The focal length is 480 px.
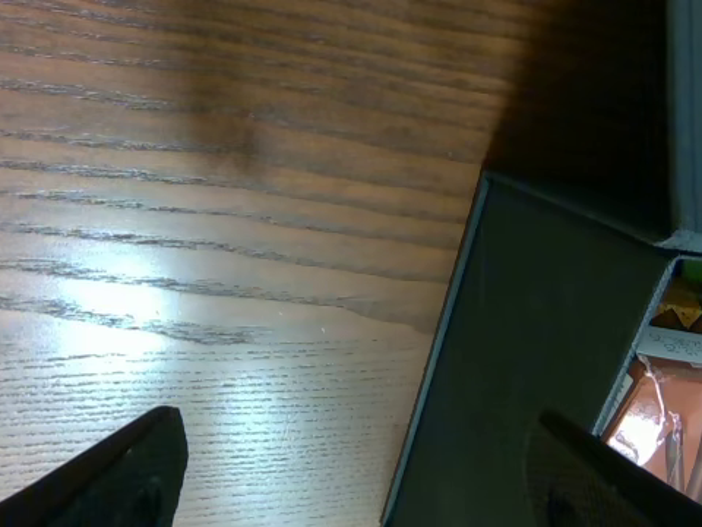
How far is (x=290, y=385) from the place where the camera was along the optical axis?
0.19 m

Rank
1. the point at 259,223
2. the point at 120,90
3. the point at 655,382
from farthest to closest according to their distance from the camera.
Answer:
the point at 259,223
the point at 120,90
the point at 655,382

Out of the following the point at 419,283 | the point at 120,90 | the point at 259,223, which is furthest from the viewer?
the point at 419,283

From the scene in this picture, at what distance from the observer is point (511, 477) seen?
0.480 feet

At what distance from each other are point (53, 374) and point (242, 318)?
6.7 centimetres

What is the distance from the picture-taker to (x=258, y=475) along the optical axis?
8.02 inches

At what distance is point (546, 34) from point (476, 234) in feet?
0.23

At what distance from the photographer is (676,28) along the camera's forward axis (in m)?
0.10

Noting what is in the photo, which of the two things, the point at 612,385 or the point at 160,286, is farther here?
the point at 160,286

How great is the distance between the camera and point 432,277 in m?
0.18

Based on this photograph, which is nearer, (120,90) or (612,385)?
(612,385)

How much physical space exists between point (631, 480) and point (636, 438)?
2.36 inches

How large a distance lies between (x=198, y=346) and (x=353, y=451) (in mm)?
87

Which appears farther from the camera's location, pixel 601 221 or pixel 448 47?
pixel 448 47

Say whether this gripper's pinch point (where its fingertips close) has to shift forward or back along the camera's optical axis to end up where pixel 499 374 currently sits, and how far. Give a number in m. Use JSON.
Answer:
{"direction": "forward", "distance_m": 0.062}

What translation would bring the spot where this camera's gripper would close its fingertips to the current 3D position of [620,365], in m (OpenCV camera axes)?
(0.065, -0.010, 0.017)

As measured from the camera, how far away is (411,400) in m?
0.21

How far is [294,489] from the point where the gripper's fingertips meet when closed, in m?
0.14

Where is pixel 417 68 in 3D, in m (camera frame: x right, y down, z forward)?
(0.021, -0.063, 0.153)

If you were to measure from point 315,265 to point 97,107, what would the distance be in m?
0.08

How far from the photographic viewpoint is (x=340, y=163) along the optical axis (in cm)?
15.9

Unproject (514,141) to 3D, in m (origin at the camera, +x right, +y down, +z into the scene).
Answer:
(0.059, -0.044, 0.171)

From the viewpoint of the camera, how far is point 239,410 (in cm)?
18.8

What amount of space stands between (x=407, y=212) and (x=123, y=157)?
0.10 meters

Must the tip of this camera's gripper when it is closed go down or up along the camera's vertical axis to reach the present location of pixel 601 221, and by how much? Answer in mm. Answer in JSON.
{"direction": "up", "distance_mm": 44}

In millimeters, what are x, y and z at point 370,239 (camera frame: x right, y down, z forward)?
(7, -9, 173)

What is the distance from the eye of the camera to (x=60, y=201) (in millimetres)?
143
